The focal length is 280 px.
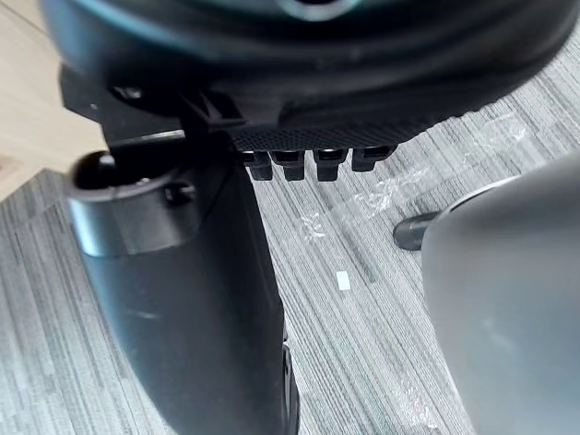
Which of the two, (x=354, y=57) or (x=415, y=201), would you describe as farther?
(x=415, y=201)

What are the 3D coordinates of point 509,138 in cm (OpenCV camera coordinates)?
(39.9, -14.3, 50.0)

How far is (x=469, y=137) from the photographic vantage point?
1.697 feet

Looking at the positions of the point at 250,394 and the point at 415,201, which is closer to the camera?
the point at 250,394

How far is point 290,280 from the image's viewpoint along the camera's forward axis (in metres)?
0.58

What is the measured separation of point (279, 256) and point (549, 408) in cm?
50.1

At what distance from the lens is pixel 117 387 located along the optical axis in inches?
26.08

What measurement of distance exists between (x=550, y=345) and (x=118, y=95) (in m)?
0.17

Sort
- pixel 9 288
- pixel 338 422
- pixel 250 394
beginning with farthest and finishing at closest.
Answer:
pixel 9 288, pixel 338 422, pixel 250 394

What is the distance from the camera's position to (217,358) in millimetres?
53

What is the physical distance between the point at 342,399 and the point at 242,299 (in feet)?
1.95

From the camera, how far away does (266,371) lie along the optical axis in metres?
0.06

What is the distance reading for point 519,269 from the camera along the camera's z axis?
0.12 meters

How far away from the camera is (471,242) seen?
0.483ft

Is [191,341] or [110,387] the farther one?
[110,387]

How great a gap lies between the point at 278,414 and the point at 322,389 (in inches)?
21.89

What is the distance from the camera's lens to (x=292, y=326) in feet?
1.87

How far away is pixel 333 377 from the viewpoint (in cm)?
54.0

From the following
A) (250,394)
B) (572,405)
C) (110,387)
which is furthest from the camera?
(110,387)

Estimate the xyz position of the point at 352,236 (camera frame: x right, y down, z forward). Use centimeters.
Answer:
(12.6, 3.8, 55.7)

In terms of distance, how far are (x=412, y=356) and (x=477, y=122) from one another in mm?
451

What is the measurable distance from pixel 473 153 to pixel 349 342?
1.402 feet

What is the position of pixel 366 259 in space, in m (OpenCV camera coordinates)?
(0.151, 0.083, 0.545)
